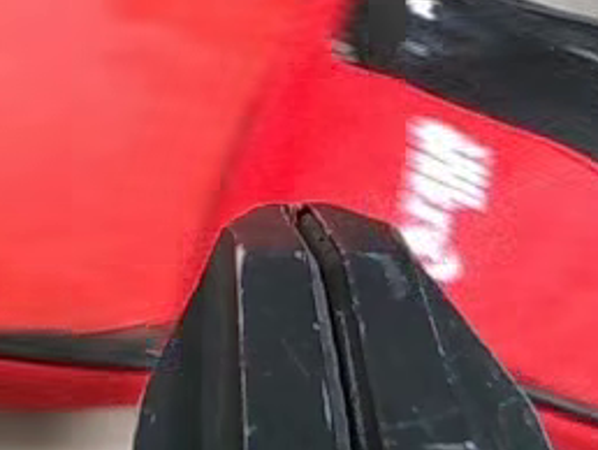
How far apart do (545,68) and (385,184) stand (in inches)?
2.29

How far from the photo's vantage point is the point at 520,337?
0.163 m

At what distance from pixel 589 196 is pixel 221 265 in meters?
0.125

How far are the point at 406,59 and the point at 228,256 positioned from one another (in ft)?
0.414

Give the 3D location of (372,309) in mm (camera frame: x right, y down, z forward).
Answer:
(6, 7, 73)

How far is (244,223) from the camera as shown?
8.5cm

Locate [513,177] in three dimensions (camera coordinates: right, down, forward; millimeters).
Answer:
(41, -9, 181)

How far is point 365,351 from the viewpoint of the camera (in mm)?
69

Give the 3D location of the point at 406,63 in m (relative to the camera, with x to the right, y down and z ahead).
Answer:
(0.023, -0.034, 0.195)

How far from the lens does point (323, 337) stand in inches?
2.76

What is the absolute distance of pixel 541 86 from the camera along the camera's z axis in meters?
0.201

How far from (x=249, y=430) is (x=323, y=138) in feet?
0.391

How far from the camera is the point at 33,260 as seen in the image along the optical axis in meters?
0.147

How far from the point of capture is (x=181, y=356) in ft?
0.236

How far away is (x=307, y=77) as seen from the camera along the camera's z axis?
187 mm

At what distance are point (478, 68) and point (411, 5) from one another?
2.1cm

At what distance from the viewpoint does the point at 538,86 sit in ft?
0.659

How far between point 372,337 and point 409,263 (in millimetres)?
11
